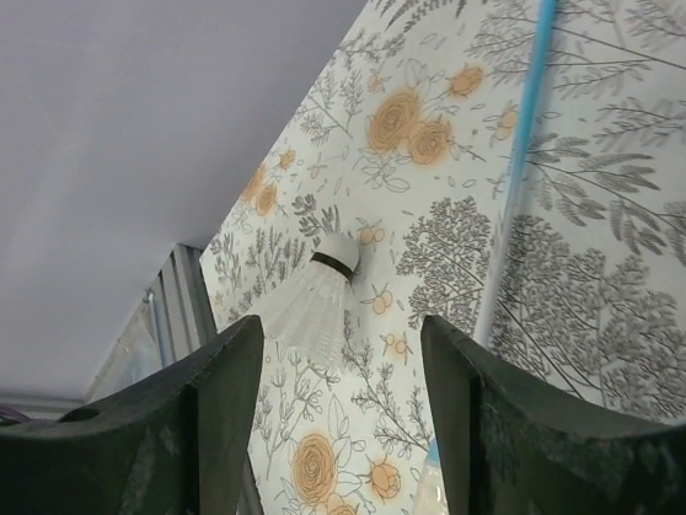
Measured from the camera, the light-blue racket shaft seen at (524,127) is 226 mm away.
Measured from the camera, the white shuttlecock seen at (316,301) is 268 mm away.
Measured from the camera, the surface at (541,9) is 241 mm away.
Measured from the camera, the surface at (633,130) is 197 mm away.
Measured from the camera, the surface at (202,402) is 90 mm away.
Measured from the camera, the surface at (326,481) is 269 mm away.
